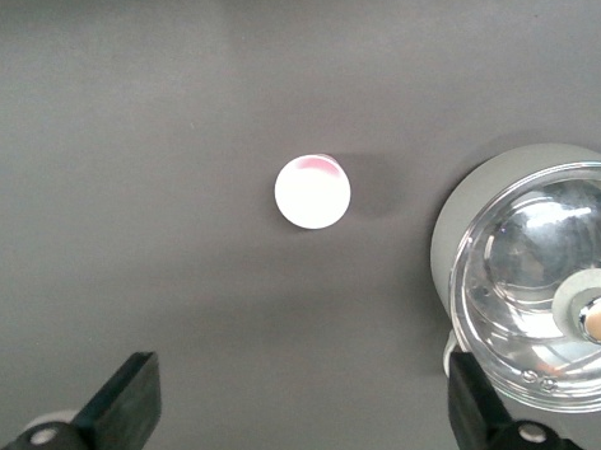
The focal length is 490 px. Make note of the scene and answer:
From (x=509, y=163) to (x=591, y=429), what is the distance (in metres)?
0.39

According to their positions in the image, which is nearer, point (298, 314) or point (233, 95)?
point (233, 95)

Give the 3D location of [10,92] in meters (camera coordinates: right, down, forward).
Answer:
(-0.346, -0.160, 0.595)

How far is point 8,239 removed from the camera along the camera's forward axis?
2.122ft

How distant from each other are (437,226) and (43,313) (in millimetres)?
517

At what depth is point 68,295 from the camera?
0.66 metres

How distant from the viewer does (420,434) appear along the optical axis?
655 mm

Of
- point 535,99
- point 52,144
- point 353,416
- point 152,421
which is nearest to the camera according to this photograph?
point 152,421

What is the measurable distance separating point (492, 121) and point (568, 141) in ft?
0.29

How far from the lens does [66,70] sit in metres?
0.58

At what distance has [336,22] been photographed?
20.92 inches

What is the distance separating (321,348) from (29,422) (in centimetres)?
42.7

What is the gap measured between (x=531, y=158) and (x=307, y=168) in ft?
0.74

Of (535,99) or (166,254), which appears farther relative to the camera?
(166,254)

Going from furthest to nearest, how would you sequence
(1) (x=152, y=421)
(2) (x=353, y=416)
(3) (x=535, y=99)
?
1. (2) (x=353, y=416)
2. (3) (x=535, y=99)
3. (1) (x=152, y=421)

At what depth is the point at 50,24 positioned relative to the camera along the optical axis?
1.866ft

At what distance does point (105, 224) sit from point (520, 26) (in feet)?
1.77

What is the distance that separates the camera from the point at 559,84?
0.52 metres

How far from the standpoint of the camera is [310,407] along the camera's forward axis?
663 millimetres

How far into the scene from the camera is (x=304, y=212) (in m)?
0.54

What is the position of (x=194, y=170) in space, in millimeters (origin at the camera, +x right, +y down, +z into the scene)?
(-127, -65, 596)

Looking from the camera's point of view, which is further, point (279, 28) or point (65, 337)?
point (65, 337)

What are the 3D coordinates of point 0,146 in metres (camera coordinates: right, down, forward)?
(-0.367, -0.097, 0.615)
